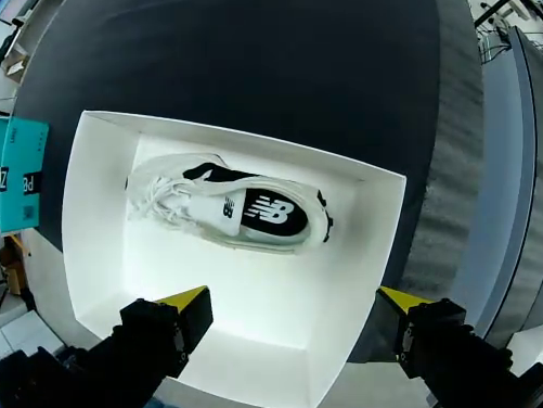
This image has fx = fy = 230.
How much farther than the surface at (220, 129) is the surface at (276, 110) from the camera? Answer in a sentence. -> Taking the surface at (220, 129) as the reference, the surface at (276, 110) is farther away by 13.0 cm.
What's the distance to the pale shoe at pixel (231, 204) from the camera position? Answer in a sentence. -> Along the camera's viewing axis, the pale shoe at pixel (231, 204) is 25.1 cm out.
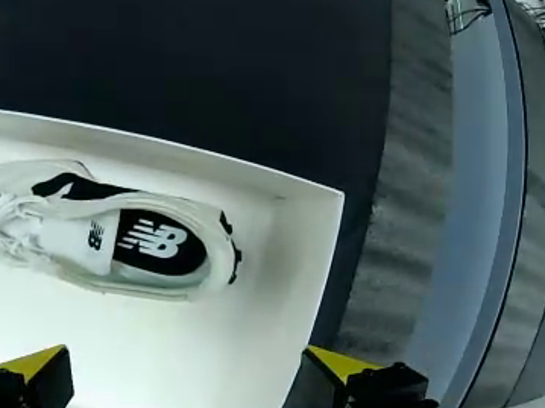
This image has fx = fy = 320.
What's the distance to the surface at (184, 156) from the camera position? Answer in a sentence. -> Along the camera's viewing axis, the surface at (184, 156) is 21.0 cm out.
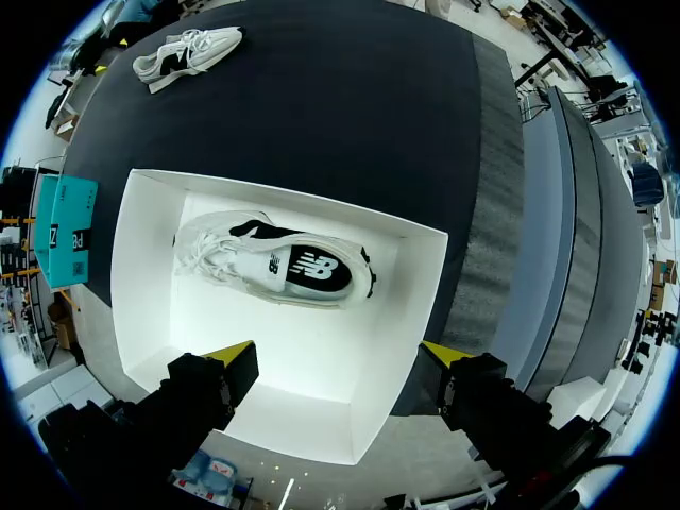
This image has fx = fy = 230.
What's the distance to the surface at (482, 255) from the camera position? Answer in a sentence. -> Along the camera's viewing axis, the surface at (482, 255) is 32.7 cm out.
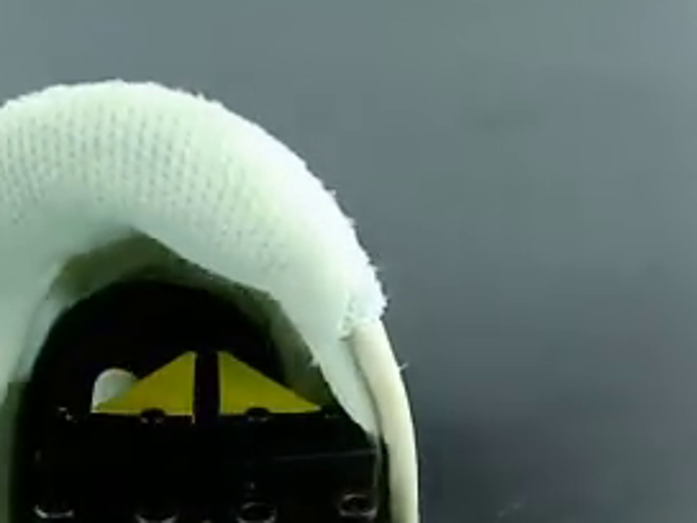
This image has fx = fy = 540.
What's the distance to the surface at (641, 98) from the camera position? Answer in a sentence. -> Along the camera's viewing axis, the surface at (641, 98) is 19.5 cm out.
